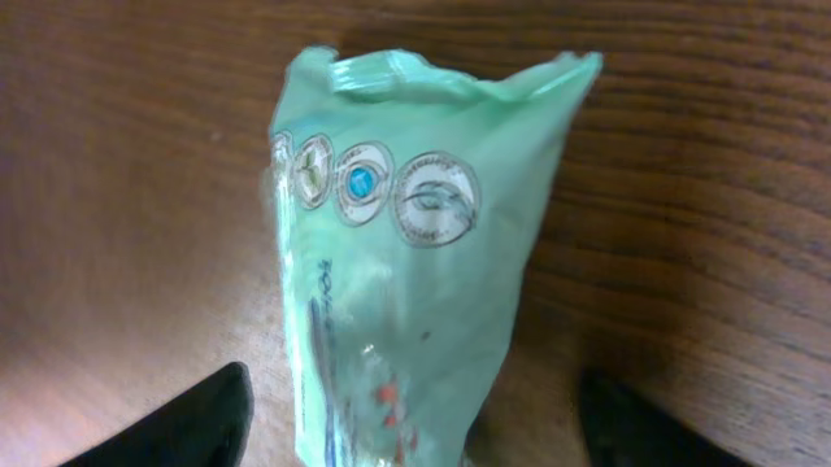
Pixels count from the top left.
axial distance tip to the mint-green pouch - 0.4 inches
wrist frame vert delta from the tool axis to the mint-green pouch - Up: 2.0 inches
